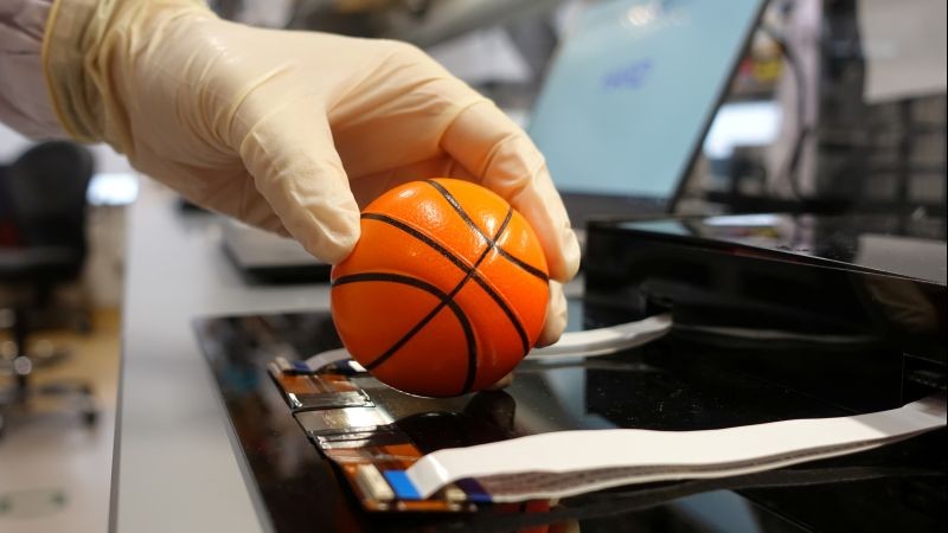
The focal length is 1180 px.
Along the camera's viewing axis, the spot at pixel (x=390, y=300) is 32.3 centimeters out.
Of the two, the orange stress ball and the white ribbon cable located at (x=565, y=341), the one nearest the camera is the orange stress ball.
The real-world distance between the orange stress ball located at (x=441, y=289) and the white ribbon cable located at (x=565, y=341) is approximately 8.2 centimeters.
